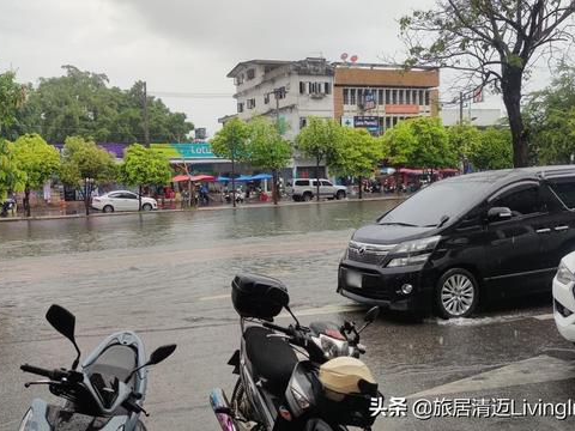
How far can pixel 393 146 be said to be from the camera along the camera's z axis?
166 feet

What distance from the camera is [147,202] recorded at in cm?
4033

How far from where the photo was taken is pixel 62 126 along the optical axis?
62999mm

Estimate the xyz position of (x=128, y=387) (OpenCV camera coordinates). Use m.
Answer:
(-0.73, 0.79, 2.69)

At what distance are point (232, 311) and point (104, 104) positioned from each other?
63.6 metres

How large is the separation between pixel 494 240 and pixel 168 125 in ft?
216

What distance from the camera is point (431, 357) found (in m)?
5.70

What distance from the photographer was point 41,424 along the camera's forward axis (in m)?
2.44

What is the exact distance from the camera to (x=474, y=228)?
700cm

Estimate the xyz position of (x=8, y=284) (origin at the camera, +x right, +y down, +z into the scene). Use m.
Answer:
(-5.47, 1.35, 11.30)

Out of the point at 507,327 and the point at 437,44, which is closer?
the point at 507,327

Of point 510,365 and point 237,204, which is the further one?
point 237,204

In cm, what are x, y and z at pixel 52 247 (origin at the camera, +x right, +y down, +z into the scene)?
(-724, 98, 1779)

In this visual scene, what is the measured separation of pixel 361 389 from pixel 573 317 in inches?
124

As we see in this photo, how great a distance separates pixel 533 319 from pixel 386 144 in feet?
147

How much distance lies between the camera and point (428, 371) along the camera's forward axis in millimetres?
5316

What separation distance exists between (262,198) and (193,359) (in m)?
42.8

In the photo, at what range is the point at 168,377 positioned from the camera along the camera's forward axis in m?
5.30

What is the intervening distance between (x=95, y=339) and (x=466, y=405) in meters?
4.25

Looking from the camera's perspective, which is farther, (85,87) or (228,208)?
(85,87)

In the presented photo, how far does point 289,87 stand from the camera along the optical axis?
189 feet

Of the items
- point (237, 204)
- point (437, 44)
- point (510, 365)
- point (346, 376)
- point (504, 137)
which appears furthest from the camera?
point (504, 137)

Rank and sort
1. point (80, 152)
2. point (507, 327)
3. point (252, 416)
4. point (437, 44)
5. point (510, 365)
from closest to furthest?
point (252, 416) → point (510, 365) → point (507, 327) → point (437, 44) → point (80, 152)
